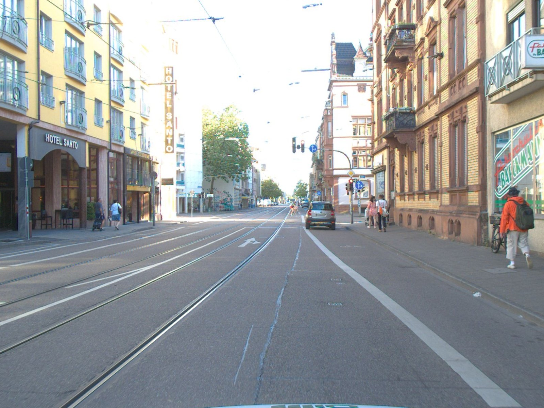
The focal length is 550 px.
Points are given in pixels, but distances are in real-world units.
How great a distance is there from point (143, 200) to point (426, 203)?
1097 inches

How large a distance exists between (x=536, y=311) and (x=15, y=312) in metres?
8.20

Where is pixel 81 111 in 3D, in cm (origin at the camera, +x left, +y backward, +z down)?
(1060, -3074, -492)

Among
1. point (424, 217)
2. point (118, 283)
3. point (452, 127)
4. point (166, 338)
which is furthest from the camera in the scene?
point (424, 217)

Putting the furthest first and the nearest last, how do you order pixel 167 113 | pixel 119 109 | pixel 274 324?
pixel 167 113 > pixel 119 109 > pixel 274 324

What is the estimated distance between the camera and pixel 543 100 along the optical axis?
41.7 feet

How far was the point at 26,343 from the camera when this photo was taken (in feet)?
23.3

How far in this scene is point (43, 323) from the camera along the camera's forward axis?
8.29 m

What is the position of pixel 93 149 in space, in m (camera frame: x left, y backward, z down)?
(11.38, -35.28, -3.35)

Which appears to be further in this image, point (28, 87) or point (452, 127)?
point (28, 87)

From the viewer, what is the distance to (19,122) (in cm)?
2464

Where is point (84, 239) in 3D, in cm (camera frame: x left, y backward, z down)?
(947, -2796, 171)

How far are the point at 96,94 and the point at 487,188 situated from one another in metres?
25.4

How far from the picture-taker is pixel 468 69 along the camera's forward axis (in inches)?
695

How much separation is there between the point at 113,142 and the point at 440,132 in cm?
2278

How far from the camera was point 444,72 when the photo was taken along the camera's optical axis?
20.5 metres

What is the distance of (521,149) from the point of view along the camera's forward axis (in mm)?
14284

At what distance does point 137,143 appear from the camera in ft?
139

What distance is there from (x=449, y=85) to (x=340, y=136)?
53.2 m

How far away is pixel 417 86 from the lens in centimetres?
2569

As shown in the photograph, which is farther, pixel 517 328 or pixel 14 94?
pixel 14 94

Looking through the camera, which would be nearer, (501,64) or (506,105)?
(501,64)

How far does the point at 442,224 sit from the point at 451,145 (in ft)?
9.75
